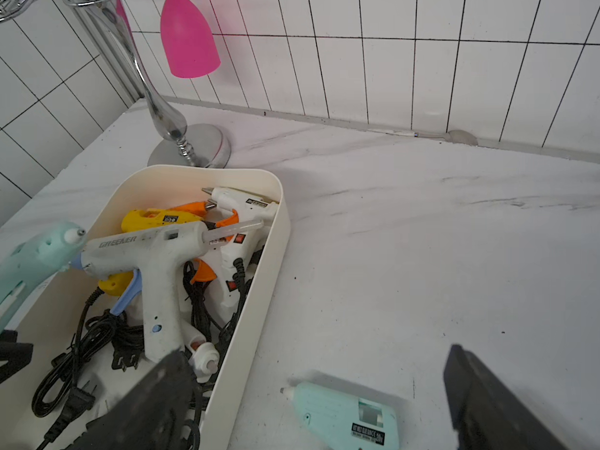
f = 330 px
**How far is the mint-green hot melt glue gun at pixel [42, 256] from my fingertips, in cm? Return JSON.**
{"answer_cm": 26.5}

